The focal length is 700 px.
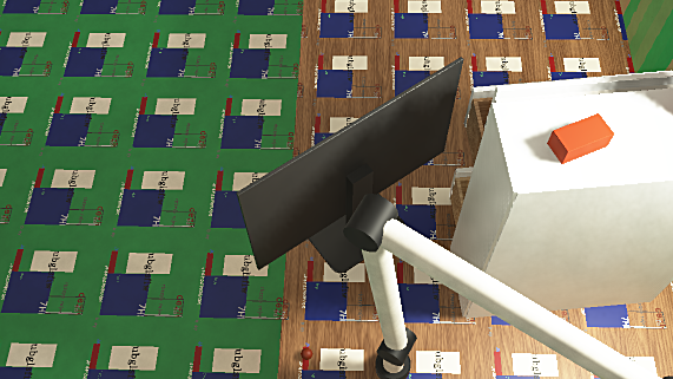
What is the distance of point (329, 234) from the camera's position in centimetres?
173.5

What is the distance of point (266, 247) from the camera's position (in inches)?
59.92

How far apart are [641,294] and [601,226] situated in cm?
42.8

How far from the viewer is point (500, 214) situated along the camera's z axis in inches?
48.45

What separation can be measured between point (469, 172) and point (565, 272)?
0.352 m

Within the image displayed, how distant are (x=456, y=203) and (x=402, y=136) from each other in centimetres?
27.0

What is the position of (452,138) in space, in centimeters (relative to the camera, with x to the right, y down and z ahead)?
(30.9, -13.5, 188.8)

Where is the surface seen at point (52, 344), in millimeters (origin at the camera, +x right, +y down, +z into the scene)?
(-935, 508, 2269)

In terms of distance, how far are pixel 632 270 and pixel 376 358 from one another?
57.3 centimetres

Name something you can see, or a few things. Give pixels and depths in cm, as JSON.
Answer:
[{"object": "monitor", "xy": [348, 174], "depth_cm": 150.7}, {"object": "box", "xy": [580, 138], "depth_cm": 114.4}]

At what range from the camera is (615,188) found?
115.2 centimetres

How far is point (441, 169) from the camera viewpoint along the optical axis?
1.839 metres

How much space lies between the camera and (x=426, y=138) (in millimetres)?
1620

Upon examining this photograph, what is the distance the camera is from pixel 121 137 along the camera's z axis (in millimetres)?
2690

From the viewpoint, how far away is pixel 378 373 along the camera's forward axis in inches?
60.35
